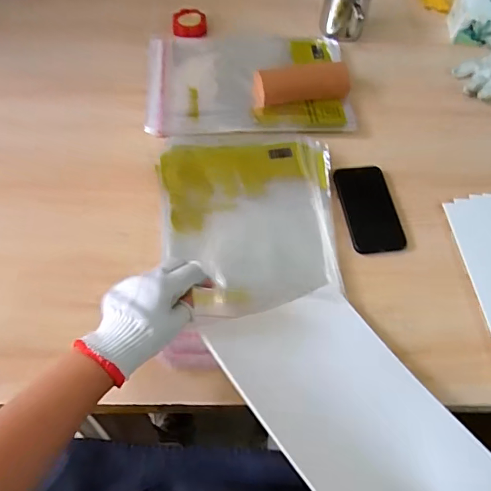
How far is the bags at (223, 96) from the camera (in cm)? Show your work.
Opposite edges: (145, 112), (352, 109)
Real size parallel to the image plane ≈ 36.0 cm
Apparent size = √((352 − 145)² + (112 − 109)²) = 207 px
Focal length ≈ 440 px
Distance = focal length × real size ÷ apparent size = 440 × 36.0 ÷ 207 = 76.5 cm
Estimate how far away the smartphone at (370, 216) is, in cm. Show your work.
Opposite edges: (355, 167), (382, 253)
Real size parallel to the image plane ≈ 13.0 cm
Apparent size = √((382 − 355)² + (253 − 167)²) = 90 px
Distance = focal length × real size ÷ apparent size = 440 × 13.0 ÷ 90 = 63.6 cm
